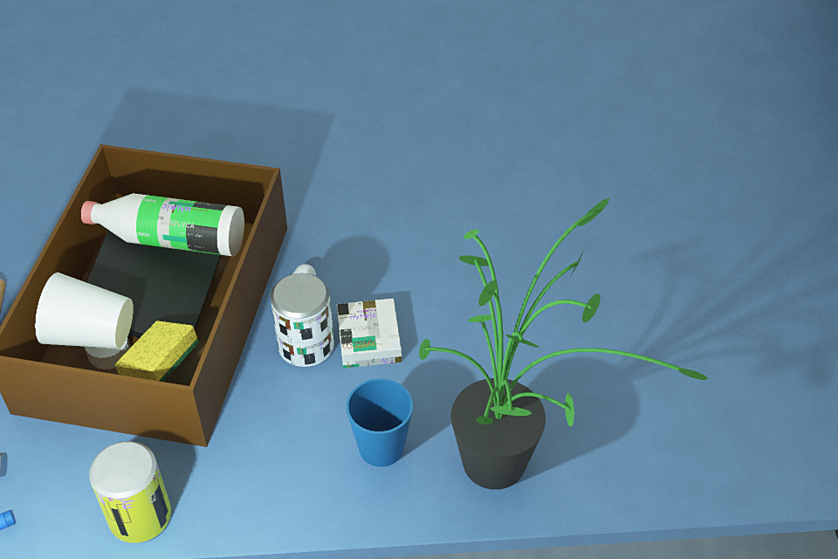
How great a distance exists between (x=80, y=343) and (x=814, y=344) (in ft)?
3.118

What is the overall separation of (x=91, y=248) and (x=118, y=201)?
13.8 cm

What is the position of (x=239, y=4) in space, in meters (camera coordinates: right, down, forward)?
(-0.315, -0.482, 2.036)

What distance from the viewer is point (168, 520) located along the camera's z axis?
136.2 centimetres

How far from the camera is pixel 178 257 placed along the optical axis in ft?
5.139

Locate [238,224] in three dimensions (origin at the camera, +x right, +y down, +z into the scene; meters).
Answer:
(-0.237, -0.072, 1.526)

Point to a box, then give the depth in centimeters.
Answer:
(368, 333), 151.7 centimeters

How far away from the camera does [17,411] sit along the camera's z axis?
1.462 m

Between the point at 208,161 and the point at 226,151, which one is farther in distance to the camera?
the point at 226,151

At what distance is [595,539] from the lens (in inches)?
53.96

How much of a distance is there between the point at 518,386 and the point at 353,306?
0.930 feet

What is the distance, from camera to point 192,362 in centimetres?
152.0

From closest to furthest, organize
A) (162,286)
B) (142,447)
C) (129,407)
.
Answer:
(142,447) < (129,407) < (162,286)

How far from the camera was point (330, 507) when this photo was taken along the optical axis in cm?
138.3

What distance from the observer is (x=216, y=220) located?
1492 mm

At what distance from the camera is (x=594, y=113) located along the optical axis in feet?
6.053

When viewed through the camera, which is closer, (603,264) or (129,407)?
(129,407)

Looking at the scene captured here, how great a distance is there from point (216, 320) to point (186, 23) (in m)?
0.780
